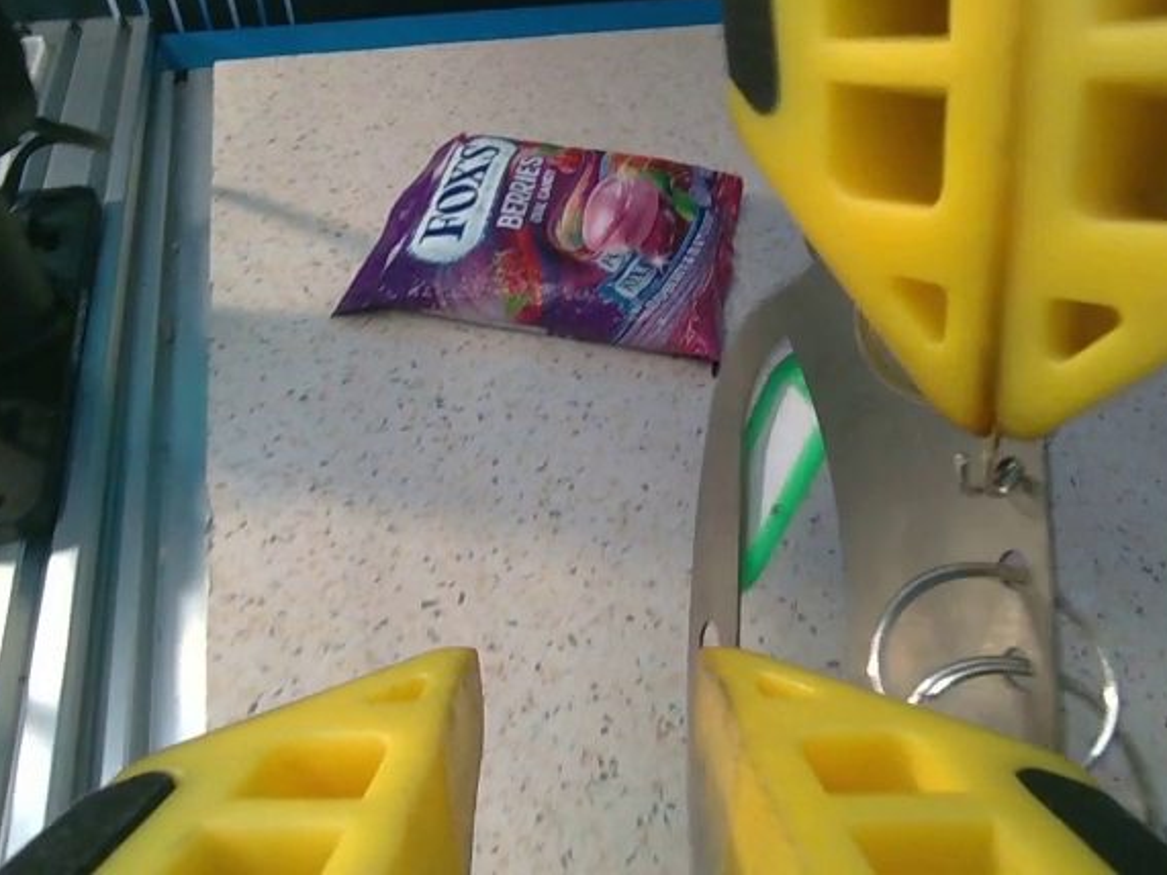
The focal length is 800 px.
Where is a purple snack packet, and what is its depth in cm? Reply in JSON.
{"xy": [595, 246], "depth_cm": 34.7}
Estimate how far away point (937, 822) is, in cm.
5.8
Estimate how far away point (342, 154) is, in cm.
43.2
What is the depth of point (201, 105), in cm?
48.7
